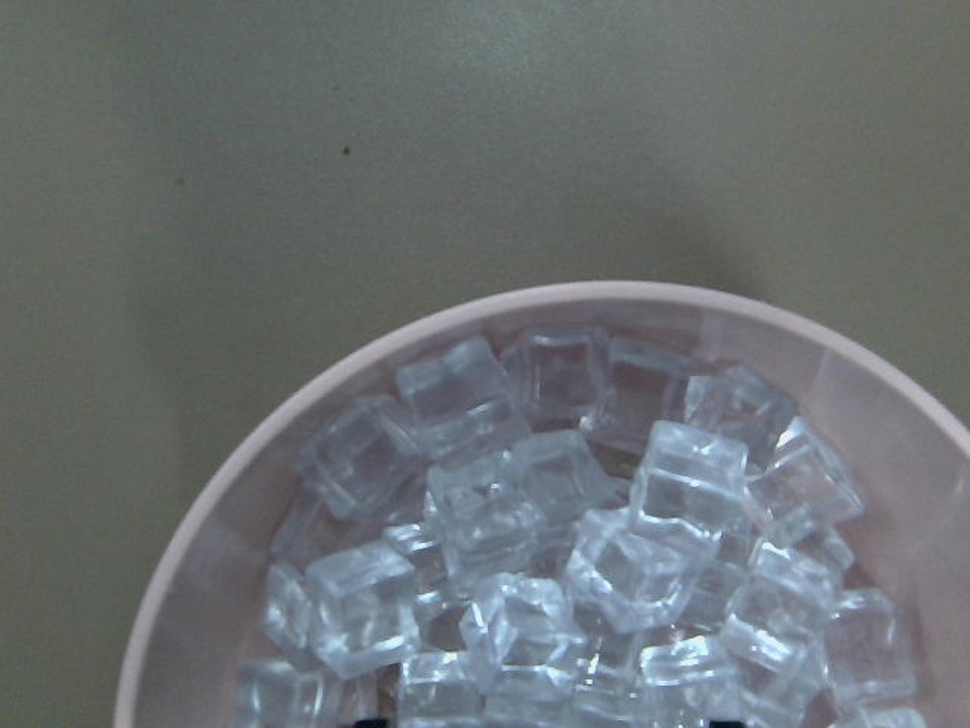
Could you tell me whether the ice seen at (361, 587) would fit into a gap 5 cm wide? Format: JSON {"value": true}
